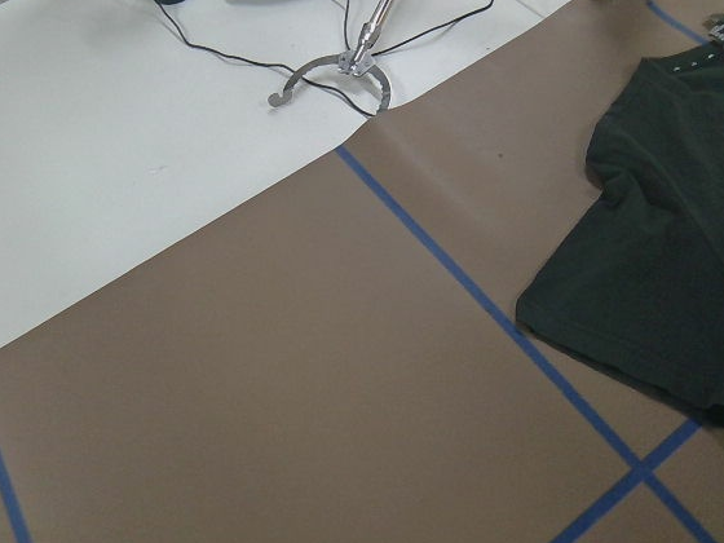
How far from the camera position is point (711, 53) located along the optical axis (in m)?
0.648

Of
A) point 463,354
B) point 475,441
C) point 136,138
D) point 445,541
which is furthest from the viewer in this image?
point 136,138

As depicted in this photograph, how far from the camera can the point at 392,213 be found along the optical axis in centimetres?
57.8

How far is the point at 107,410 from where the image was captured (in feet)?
1.639

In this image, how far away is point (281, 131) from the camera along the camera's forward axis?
0.782 meters

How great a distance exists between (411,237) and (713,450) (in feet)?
0.961

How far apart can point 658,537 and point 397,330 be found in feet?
0.793

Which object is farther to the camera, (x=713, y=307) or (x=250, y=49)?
(x=250, y=49)

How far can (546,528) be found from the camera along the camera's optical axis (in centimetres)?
43.5

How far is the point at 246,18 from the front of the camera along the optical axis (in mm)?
899

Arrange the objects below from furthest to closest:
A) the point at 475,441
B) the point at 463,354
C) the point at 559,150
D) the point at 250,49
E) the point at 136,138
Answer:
the point at 250,49 → the point at 136,138 → the point at 559,150 → the point at 463,354 → the point at 475,441

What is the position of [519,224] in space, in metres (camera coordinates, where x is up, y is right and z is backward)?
(0.044, 0.146, -0.563)

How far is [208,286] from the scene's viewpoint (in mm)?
552

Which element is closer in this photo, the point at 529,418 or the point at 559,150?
the point at 529,418

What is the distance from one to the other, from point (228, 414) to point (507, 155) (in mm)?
363

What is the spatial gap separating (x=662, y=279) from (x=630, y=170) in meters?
0.114

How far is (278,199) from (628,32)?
44.0 cm

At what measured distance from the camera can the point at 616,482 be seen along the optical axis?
0.447 metres

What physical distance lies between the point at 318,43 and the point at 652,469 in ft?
2.251

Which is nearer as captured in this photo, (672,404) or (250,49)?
(672,404)

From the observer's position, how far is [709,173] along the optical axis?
1.871 feet

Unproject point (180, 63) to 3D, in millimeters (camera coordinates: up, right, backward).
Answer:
(300, -262, -859)

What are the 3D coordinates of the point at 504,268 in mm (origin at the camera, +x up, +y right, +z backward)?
(3, 128, -541)
